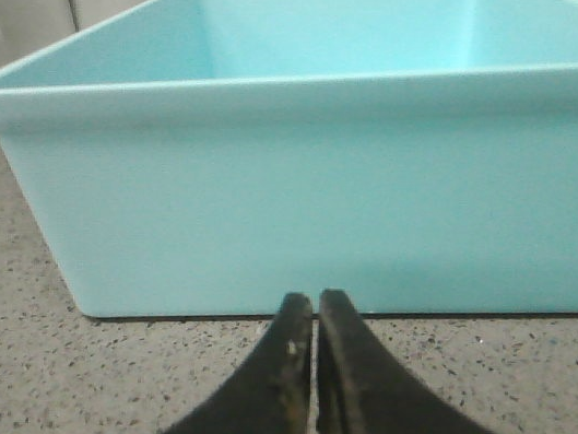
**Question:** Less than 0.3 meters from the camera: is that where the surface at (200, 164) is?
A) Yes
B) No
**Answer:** A) Yes

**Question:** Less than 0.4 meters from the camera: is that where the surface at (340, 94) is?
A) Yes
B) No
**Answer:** A) Yes

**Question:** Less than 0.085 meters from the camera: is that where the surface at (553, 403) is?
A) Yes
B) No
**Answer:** B) No

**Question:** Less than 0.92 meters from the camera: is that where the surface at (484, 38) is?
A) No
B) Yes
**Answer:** B) Yes

